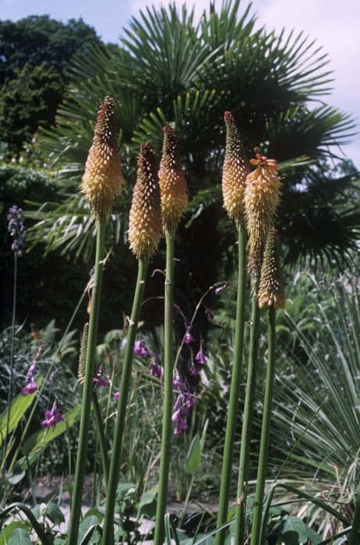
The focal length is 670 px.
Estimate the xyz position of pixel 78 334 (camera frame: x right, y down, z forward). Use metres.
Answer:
(-1.55, 0.94, 10.27)

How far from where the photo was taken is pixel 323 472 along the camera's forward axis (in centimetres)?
423

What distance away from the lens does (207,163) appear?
757 cm

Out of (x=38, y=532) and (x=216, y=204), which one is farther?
(x=216, y=204)

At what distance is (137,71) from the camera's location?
7.42 meters

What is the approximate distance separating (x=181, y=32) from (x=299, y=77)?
1.47 meters

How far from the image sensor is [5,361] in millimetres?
6668

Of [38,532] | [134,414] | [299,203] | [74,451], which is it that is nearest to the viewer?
[38,532]

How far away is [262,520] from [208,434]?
4.67 metres

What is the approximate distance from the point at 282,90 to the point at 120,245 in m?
2.70

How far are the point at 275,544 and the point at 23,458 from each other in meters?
1.43

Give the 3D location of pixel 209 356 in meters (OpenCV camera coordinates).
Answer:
(0.31, 0.90, 7.22)

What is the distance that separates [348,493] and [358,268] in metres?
4.00

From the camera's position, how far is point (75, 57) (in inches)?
326

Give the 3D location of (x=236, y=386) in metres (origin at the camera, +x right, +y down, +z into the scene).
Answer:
(0.14, 0.29, 1.70)

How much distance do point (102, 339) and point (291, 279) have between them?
2996mm

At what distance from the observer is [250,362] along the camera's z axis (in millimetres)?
1713

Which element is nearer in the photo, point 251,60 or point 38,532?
point 38,532

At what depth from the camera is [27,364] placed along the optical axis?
6598 mm

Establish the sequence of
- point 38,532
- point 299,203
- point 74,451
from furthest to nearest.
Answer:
point 299,203, point 74,451, point 38,532

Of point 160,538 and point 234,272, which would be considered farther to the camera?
point 234,272

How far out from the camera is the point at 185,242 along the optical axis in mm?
7391

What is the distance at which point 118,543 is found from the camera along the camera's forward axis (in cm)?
252
